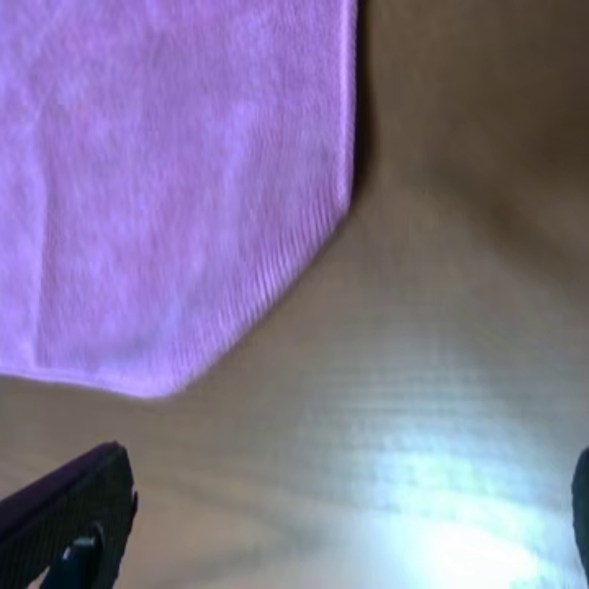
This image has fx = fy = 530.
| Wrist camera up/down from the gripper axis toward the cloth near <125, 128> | up |
